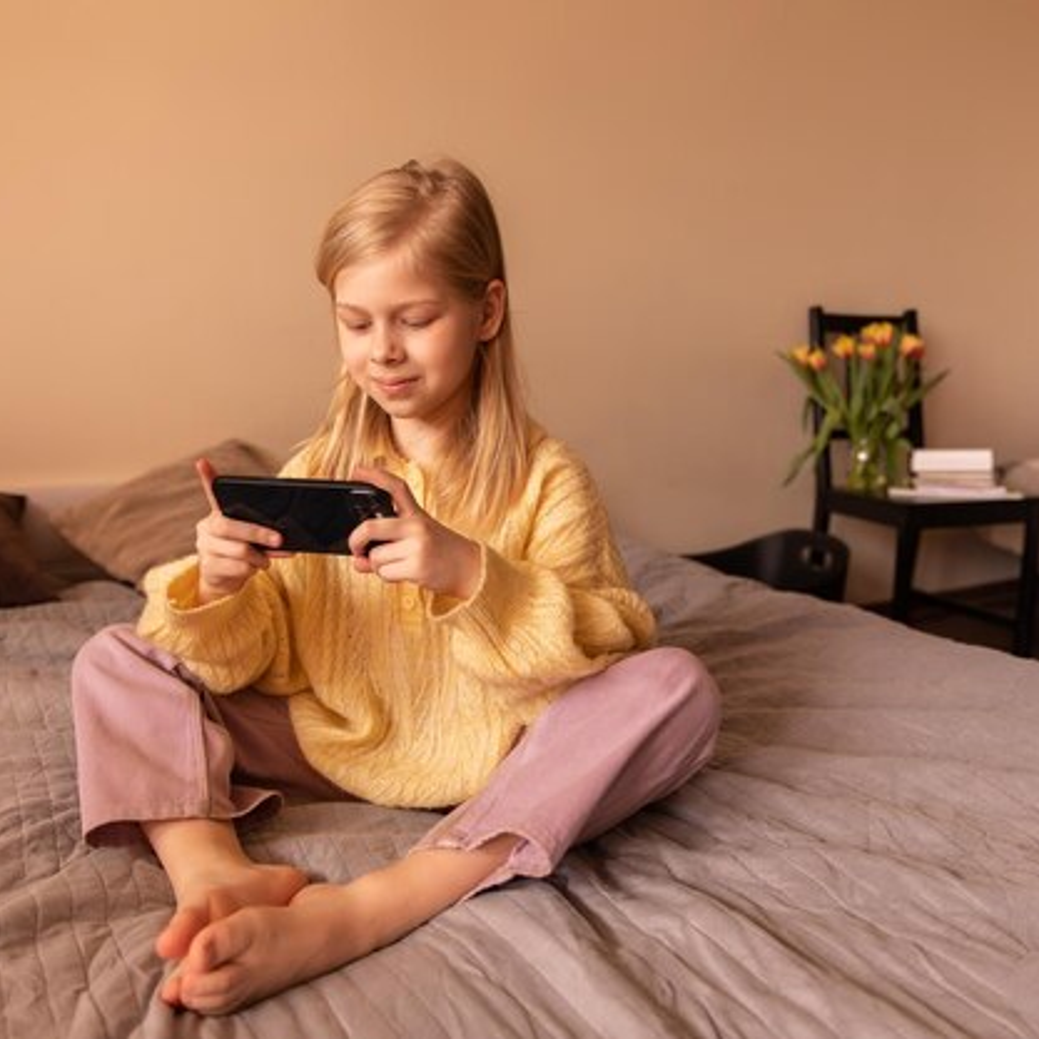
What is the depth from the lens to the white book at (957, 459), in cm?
260.7
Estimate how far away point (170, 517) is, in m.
1.819
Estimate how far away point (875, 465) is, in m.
2.566
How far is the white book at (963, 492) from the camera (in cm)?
252.7
